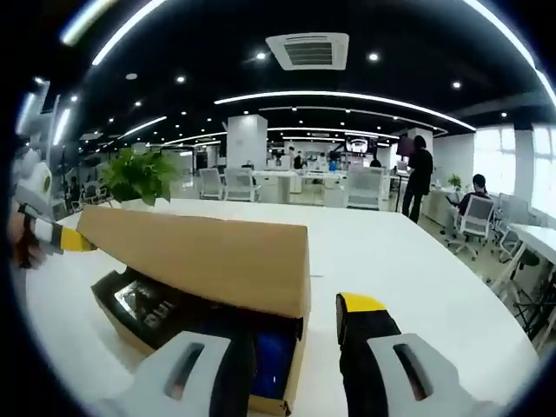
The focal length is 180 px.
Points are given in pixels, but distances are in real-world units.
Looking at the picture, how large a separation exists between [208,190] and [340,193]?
2201 millimetres

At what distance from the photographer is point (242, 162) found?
5.14 meters

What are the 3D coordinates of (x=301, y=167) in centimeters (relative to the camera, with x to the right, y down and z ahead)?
(31.2, -133.1, 539.5)

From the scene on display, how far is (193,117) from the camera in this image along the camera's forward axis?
4.38 metres

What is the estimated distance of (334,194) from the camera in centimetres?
282.7

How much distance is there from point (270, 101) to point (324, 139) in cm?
208.3

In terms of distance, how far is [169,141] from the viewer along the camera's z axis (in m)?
5.11

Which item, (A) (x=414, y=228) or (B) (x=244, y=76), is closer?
(A) (x=414, y=228)

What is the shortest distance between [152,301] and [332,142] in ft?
19.19

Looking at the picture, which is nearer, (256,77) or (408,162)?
(408,162)

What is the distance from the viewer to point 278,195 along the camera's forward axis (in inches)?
127.08

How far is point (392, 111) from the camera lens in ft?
13.07

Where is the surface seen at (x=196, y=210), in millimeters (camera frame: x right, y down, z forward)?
(-478, -5, 838)

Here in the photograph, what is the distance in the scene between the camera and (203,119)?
466.3cm

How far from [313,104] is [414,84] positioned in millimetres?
2780

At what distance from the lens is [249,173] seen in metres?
2.76

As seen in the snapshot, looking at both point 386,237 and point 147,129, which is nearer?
point 386,237

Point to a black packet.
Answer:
(143,304)
